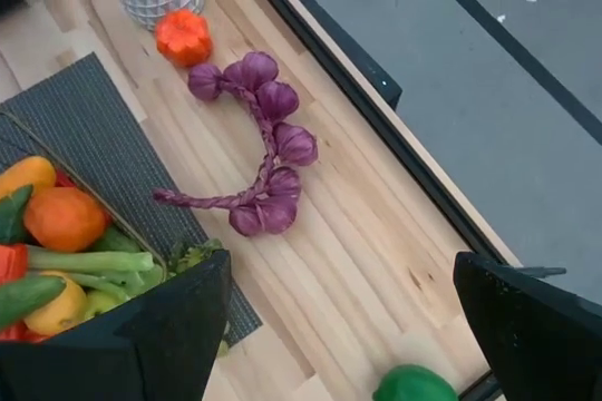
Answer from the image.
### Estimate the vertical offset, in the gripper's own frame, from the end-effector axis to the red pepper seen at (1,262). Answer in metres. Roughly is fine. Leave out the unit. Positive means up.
-0.13

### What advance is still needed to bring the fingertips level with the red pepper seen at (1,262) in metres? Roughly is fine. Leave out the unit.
0.23

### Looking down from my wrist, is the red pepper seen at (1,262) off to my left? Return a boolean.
True

